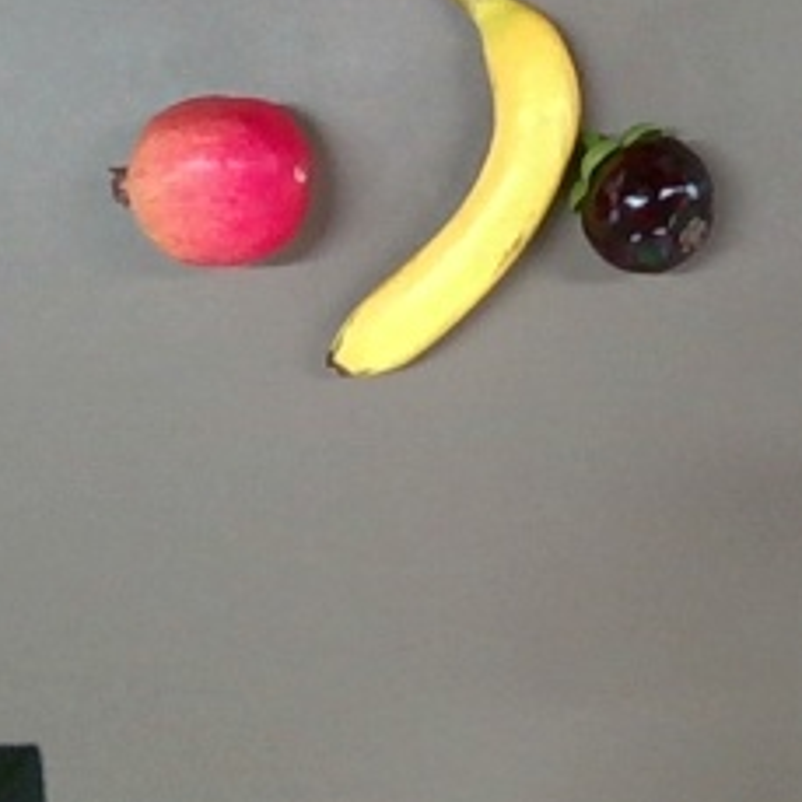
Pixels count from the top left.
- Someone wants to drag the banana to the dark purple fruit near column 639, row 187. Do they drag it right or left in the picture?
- right
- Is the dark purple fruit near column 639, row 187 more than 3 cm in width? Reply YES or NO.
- YES
